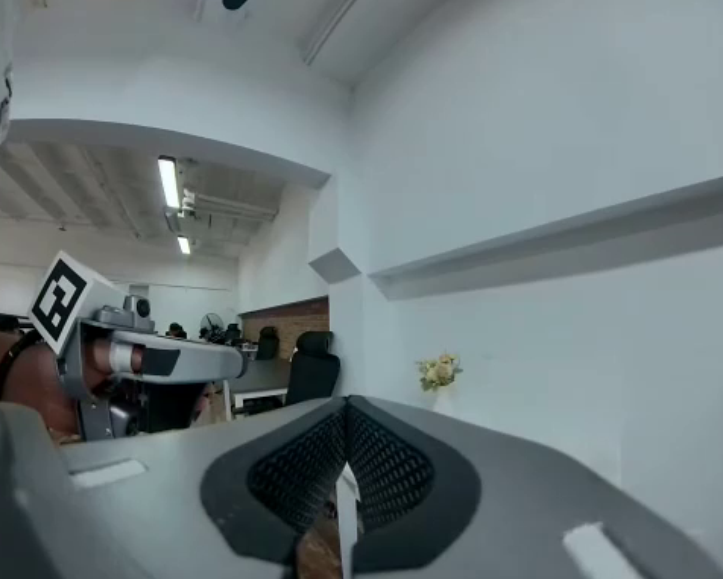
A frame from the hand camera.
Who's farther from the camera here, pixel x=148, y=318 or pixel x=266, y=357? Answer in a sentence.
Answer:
Measured from the camera, the farther of pixel x=148, y=318 and pixel x=266, y=357 is pixel x=266, y=357.
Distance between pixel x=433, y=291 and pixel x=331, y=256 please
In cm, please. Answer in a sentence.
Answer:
The distance from pixel x=433, y=291 to pixel x=331, y=256 is 61 centimetres.
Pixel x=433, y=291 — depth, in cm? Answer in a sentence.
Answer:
Pixel x=433, y=291 has a depth from the camera of 113 centimetres.
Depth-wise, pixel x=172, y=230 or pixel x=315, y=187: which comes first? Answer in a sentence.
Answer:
Comparing pixel x=172, y=230 with pixel x=315, y=187, the nearer to the camera is pixel x=315, y=187.
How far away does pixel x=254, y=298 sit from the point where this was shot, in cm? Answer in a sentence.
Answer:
Looking through the camera, pixel x=254, y=298 is about 394 centimetres away.
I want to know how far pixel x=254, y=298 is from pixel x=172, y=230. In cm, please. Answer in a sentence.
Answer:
A string stretched from pixel x=254, y=298 to pixel x=172, y=230 would measure 201 centimetres.
